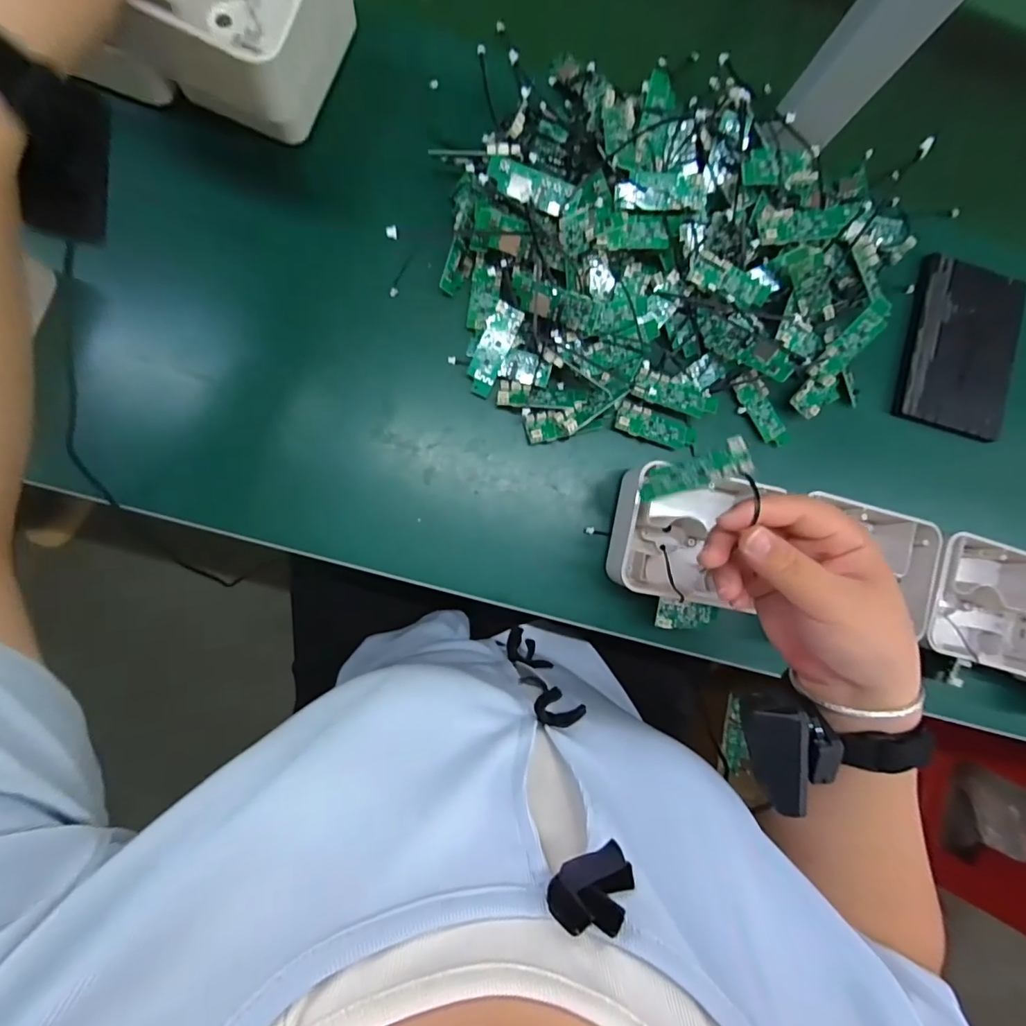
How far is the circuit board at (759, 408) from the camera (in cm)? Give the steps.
Edges: (743, 373), (775, 445)
Physical size ≈ 6.7 cm
Apparent size = √((775 − 743)² + (445 − 373)²) = 79 px
Focal length ≈ 480 px
Distance from the camera = focal length × physical size ÷ apparent size = 480 × 6.7 ÷ 79 = 40.7 cm
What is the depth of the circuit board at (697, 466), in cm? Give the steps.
Edges: (641, 484), (752, 460)
Physical size ≈ 7.3 cm
Apparent size = √((752 − 641)² + (484 − 460)²) = 114 px
Distance from the camera = focal length × physical size ÷ apparent size = 480 × 7.3 ÷ 114 = 30.7 cm
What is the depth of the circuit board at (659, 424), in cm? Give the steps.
Edges: (615, 411), (693, 442)
Physical size ≈ 6.9 cm
Apparent size = √((693 − 615)² + (442 − 411)²) = 84 px
Distance from the camera = focal length × physical size ÷ apparent size = 480 × 6.9 ÷ 84 = 39.4 cm
